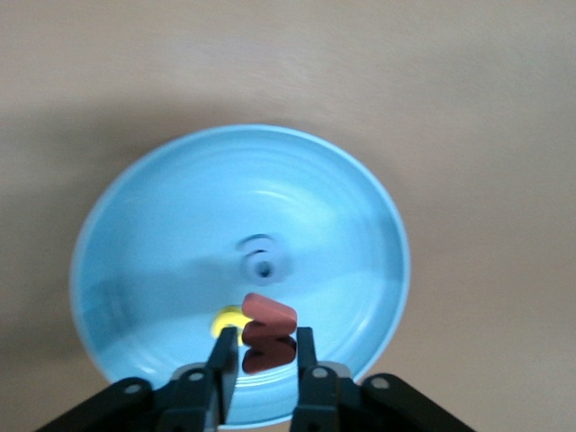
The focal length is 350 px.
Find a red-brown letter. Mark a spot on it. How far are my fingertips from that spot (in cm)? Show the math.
Where the fingertips would meet: at (267, 344), depth ≈ 16.4 cm
Red-brown letter: at (267, 328), depth ≈ 14.5 cm
Forward = object depth - fingertip depth = 14.5 - 16.4 = -1.9 cm
Right of the fingertips ≈ 0.2 cm
Down from the fingertips ≈ -1.3 cm
Total distance = sqrt(forward^2 + right^2 + down^2) = sqrt((-1.9)^2 + 0.2^2 + (-1.3)^2) = 2.3 cm
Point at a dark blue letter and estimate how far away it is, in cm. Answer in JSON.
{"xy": [262, 263], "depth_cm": 22.1}
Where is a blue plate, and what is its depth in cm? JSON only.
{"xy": [152, 234], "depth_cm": 20.5}
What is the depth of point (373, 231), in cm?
22.5
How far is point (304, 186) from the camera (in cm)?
21.5
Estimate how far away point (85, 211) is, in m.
0.201
